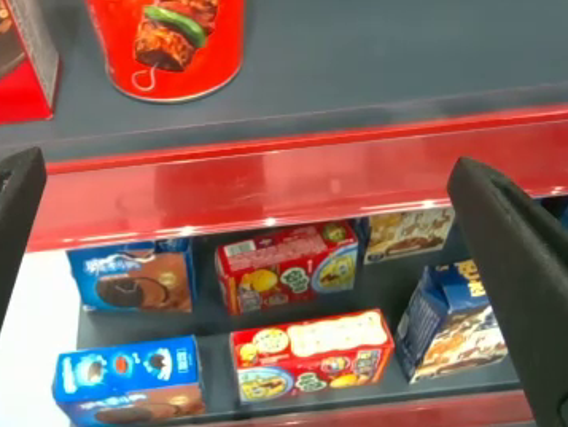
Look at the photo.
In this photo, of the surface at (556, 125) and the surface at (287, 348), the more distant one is the surface at (287, 348).
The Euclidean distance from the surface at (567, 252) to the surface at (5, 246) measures 10.6 centimetres.
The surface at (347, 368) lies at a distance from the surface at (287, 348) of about 6.3 centimetres.
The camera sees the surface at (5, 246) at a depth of 9.7 centimetres.
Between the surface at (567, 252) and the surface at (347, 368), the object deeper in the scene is the surface at (347, 368).
